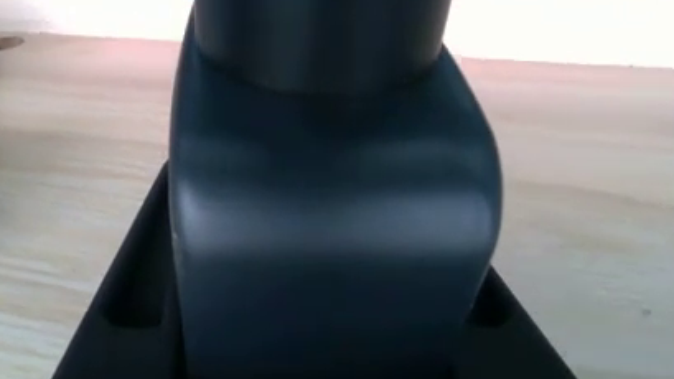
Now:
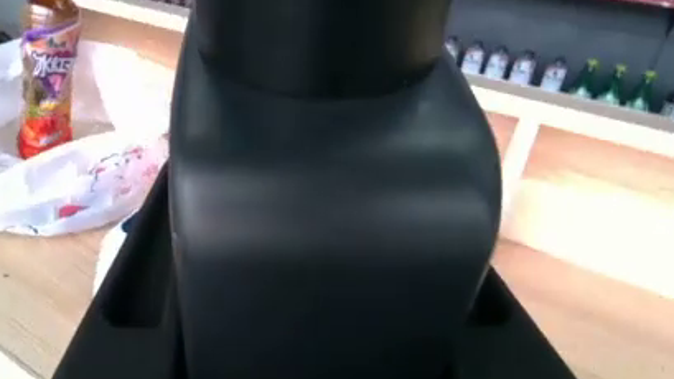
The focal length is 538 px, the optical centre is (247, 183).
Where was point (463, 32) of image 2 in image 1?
out of view
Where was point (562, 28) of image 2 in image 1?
out of view
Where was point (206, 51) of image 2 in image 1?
on the gripper
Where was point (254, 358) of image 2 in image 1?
on the gripper
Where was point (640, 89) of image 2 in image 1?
out of view
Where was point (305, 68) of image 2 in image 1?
on the gripper
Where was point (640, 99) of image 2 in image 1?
out of view
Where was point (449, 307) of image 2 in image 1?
on the gripper
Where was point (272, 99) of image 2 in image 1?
on the gripper
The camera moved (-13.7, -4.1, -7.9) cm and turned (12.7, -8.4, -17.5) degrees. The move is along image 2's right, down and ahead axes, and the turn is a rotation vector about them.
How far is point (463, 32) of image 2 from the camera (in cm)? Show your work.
Same point in image 1: out of view, so can't triangulate
Depth ≈ 175.1 cm
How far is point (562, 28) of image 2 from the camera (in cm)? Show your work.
Same point in image 1: out of view, so can't triangulate
Depth ≈ 158.6 cm
